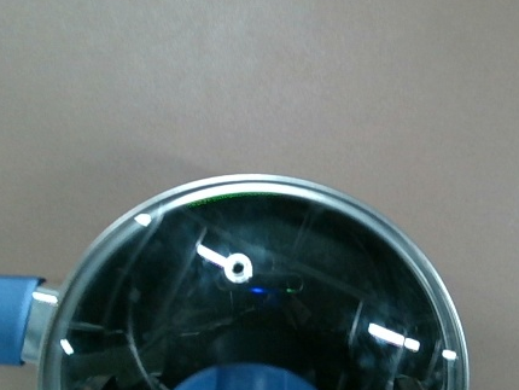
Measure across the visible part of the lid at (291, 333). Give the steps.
Physical size ~ 15.9 cm
Edge pixels: (48, 333), (461, 333)
Size in the image = 461 - 48 = 413 px
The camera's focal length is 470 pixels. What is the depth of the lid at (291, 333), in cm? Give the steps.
Depth = focal length * physical size / size in the image = 470 * 15.9 / 413 = 18.1 cm
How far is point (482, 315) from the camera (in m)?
0.270
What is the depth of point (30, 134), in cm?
25.3
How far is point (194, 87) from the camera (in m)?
0.252
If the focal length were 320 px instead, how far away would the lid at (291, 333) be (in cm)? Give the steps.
Depth = focal length * physical size / size in the image = 320 * 15.9 / 413 = 12.3 cm
